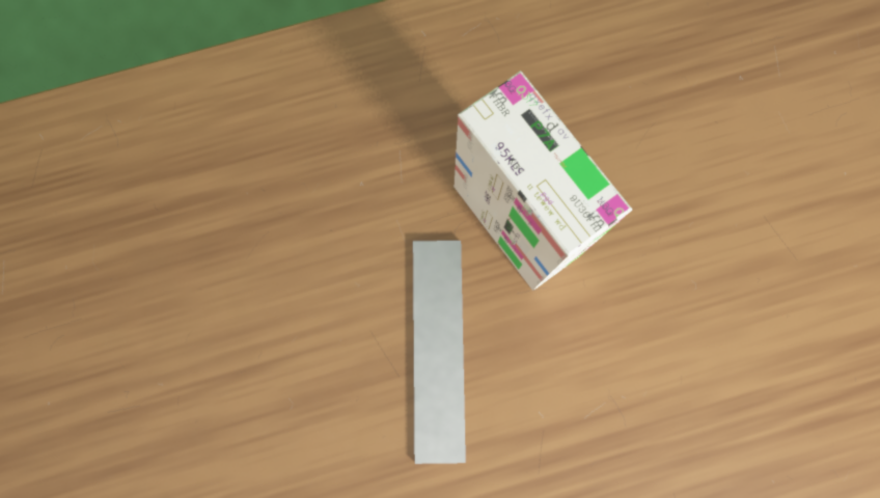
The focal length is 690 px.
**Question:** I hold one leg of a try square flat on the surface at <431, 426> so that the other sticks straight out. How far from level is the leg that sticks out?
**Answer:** ~90 deg

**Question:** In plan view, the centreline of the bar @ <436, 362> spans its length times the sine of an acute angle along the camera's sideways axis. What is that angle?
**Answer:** ~0 deg

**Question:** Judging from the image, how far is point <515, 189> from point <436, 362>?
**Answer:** ~11.7 centimetres

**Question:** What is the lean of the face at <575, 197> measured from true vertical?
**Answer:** ~90 deg

